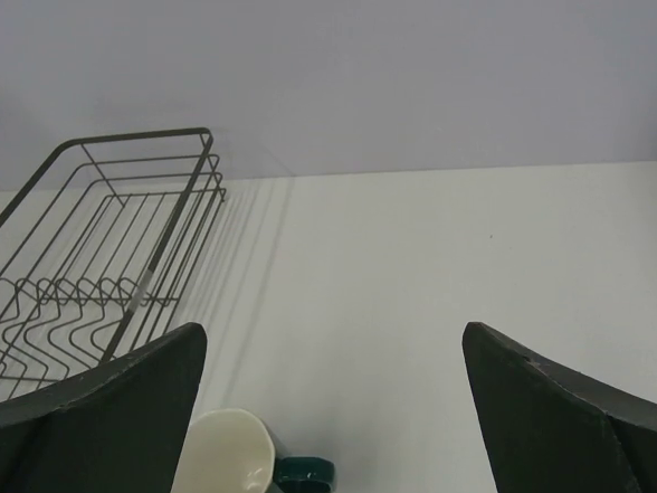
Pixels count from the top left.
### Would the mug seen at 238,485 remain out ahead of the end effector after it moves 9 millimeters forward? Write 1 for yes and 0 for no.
1

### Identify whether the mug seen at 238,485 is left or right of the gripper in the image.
left

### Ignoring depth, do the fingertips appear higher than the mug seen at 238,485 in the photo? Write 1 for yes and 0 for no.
1

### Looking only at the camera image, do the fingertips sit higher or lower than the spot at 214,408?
higher

